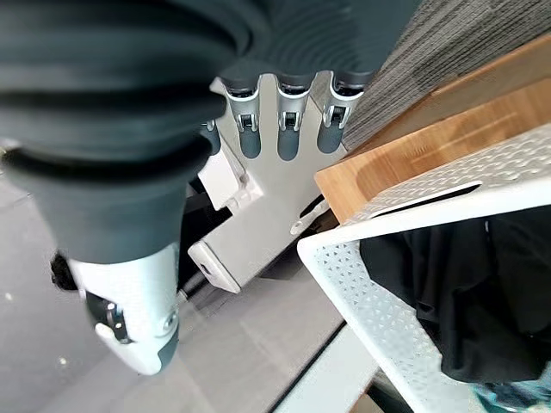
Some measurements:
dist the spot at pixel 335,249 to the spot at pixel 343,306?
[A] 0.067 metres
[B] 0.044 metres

A

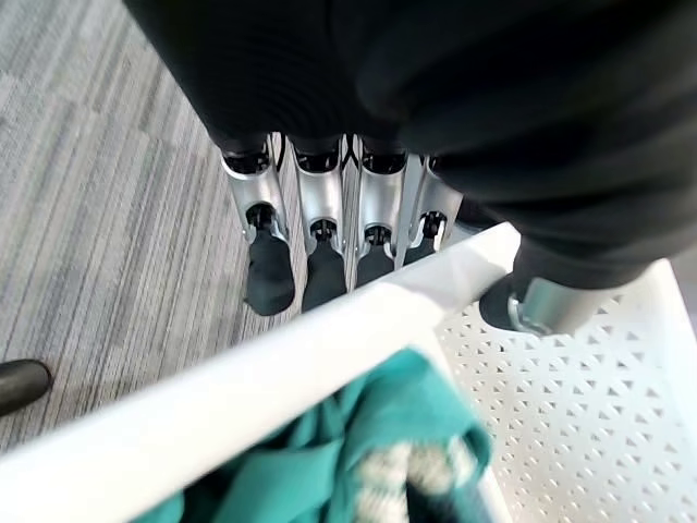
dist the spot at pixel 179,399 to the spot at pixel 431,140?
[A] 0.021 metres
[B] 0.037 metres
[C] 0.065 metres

C

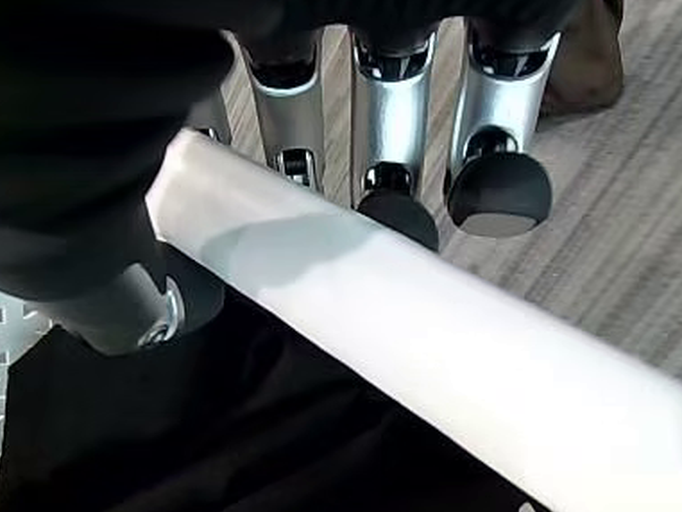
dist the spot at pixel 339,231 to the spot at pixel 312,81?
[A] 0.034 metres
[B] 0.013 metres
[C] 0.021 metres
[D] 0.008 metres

A

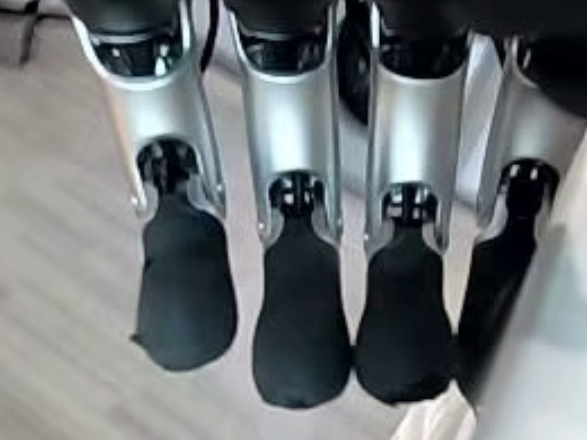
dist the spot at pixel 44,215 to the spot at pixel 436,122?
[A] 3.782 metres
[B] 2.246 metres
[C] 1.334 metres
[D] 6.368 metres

C

